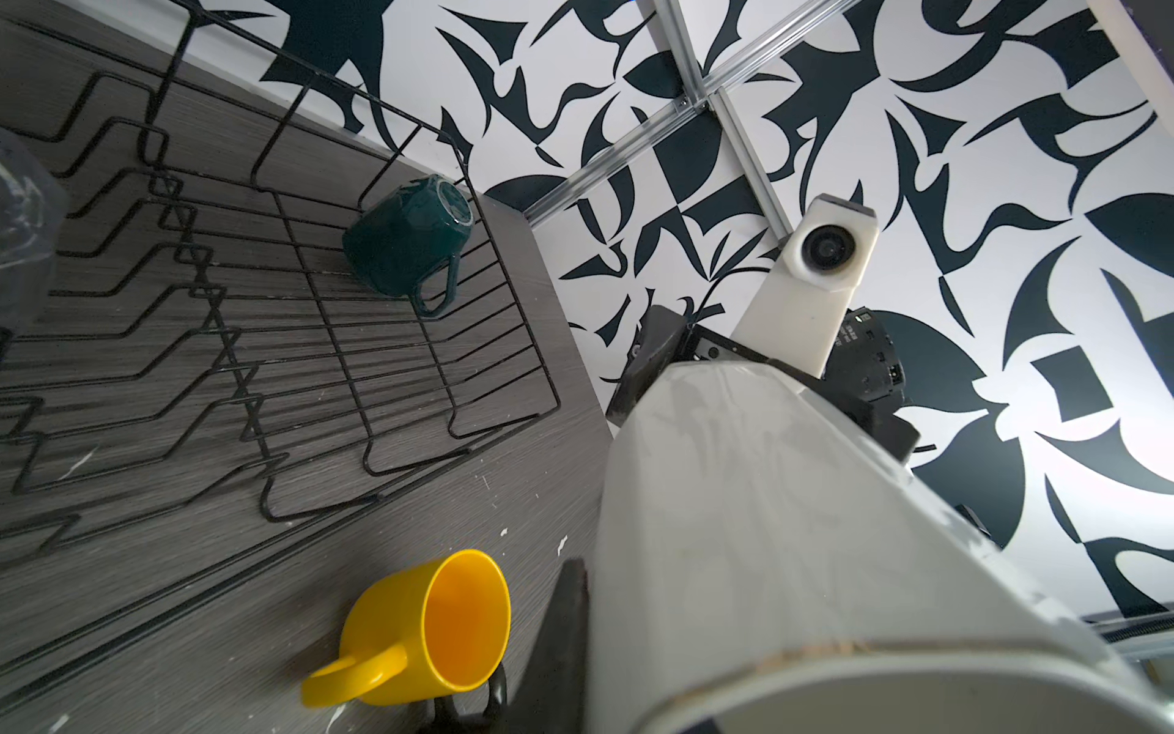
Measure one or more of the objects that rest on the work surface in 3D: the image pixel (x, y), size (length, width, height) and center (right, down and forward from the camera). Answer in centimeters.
yellow mug: [439, 627]; [11.3, 8.2, 10.0]; [-13.3, 17.4, 30.7] cm

